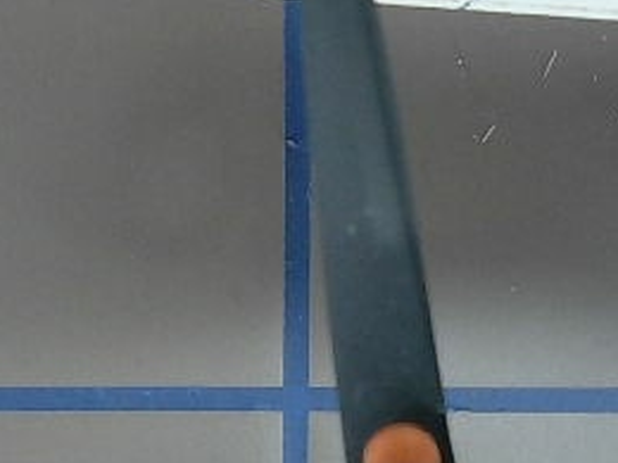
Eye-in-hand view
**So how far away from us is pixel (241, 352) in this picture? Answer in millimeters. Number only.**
423

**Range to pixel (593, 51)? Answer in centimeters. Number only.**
41.6

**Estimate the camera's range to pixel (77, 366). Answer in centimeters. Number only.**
42.0

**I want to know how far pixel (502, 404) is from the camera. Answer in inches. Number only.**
16.9

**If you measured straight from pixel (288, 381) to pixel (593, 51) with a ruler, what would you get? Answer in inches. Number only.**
6.7

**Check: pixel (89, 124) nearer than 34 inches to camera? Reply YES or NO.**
YES

